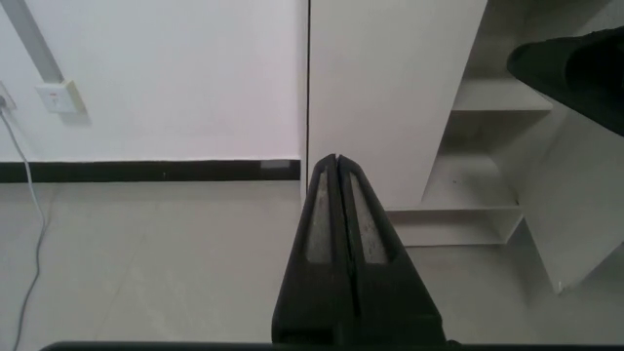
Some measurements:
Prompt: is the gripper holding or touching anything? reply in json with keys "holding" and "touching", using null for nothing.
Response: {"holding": null, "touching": null}

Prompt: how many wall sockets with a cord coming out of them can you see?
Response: there's just one, over on the left.

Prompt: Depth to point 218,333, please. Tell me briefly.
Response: 551 mm.

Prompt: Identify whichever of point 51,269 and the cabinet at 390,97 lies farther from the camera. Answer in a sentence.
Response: My answer is point 51,269.

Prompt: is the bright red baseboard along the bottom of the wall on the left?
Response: the baseboard is along the wall on the left, but it's black, not red.

